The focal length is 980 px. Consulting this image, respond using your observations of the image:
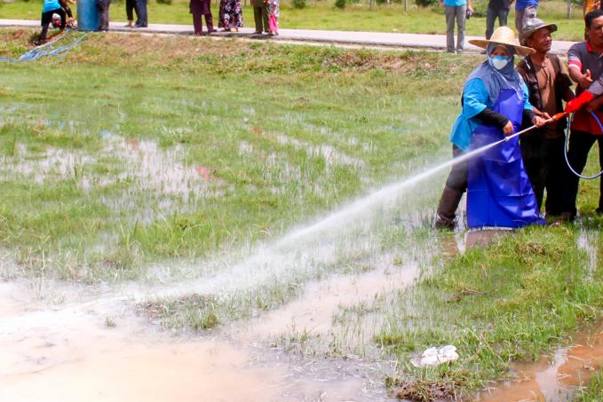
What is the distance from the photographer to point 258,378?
18.1 ft

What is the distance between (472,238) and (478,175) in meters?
0.53

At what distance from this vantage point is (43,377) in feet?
18.2

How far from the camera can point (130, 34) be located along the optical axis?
75.0ft

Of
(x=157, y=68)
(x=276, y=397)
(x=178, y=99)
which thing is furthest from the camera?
(x=157, y=68)

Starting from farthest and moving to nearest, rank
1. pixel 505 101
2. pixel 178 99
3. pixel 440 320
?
pixel 178 99 → pixel 505 101 → pixel 440 320

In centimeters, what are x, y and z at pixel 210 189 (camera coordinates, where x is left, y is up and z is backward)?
(91, 12, -977)

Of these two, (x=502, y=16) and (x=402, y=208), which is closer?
(x=402, y=208)

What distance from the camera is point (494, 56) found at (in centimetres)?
778

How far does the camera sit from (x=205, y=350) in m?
5.90

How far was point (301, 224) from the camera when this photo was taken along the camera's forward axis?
8501 mm

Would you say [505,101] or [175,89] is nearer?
[505,101]

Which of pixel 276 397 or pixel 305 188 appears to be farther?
pixel 305 188

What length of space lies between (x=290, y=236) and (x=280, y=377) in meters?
2.73

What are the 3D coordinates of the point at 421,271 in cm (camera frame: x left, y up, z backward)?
(-89, -53, -724)

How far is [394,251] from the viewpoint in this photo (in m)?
7.89

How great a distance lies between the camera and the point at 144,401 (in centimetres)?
526

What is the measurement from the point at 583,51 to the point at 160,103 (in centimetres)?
850

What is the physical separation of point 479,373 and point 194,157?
254 inches

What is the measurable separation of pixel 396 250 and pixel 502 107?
1451 mm

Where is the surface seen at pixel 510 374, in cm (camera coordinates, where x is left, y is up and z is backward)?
(-117, -97, -547)

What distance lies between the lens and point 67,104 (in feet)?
50.6

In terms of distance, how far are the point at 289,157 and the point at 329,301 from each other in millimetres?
4540
